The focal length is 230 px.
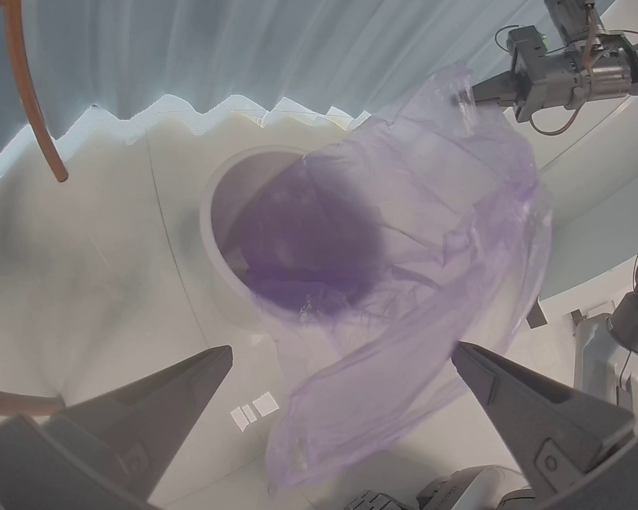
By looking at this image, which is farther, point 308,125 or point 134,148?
point 308,125

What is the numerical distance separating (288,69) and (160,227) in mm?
521

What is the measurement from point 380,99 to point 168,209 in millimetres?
914

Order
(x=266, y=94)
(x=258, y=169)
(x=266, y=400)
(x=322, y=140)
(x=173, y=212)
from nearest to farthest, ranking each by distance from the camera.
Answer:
(x=258, y=169), (x=266, y=400), (x=173, y=212), (x=266, y=94), (x=322, y=140)

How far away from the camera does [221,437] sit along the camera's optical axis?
0.308 m

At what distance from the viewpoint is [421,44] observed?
611 mm

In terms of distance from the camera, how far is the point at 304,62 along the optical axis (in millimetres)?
591

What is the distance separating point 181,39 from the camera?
360 mm

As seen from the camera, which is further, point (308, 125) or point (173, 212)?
point (308, 125)

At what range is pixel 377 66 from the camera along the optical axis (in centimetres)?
65.9

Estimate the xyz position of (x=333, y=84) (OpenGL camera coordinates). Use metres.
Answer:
(0.041, 0.561, -0.650)

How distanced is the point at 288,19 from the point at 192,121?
37.0cm

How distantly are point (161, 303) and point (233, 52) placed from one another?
1.916 feet

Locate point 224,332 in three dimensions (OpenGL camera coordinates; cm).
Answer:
(-16.3, -13.4, -38.5)

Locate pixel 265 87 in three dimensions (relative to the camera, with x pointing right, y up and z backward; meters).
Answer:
(-0.168, 0.487, -0.580)

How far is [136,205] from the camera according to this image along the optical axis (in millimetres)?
393

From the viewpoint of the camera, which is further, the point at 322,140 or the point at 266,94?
the point at 322,140

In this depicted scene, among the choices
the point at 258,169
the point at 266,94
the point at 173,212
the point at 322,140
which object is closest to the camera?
the point at 258,169

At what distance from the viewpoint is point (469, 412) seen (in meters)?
0.517

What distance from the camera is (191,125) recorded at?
0.529m

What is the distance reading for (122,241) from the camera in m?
0.359

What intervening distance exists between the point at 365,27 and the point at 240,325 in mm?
823

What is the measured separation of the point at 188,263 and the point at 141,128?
0.394m
